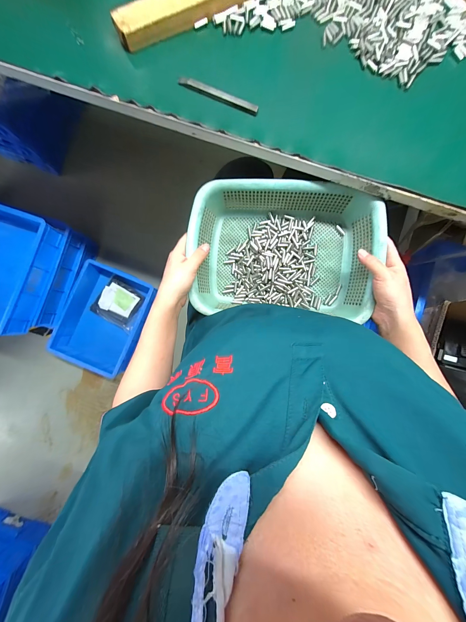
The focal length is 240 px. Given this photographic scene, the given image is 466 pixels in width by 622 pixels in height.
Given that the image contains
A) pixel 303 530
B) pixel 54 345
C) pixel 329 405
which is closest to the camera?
pixel 303 530

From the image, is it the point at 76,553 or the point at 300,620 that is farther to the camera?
the point at 76,553

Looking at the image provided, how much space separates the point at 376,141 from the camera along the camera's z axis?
339mm

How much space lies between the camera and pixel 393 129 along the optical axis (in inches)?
13.30

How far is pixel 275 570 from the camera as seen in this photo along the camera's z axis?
0.123m

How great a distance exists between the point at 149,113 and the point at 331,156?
0.881ft

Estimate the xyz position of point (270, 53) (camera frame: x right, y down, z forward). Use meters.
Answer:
(0.056, -0.380, 0.348)

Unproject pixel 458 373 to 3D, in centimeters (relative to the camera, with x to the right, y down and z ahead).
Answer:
(47.2, 13.1, 49.3)

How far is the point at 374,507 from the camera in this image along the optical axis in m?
0.137

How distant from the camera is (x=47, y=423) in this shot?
1.025 metres

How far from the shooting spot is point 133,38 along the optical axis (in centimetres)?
32.9

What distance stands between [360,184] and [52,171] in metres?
1.324

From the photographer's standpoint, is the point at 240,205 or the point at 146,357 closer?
the point at 146,357

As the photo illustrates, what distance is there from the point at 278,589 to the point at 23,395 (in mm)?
1364

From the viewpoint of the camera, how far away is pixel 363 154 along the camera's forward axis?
1.119ft

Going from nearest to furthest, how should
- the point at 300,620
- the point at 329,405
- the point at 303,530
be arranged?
the point at 300,620 < the point at 303,530 < the point at 329,405

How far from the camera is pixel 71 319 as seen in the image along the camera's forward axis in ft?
3.278

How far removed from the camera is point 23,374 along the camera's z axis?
1.038 m

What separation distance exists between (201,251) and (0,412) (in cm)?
130.6

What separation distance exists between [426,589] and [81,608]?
0.176m

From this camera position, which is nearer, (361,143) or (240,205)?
(361,143)

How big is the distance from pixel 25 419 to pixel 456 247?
165.5 centimetres

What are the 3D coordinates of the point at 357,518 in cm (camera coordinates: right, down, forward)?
(7.1, 11.8, 13.4)
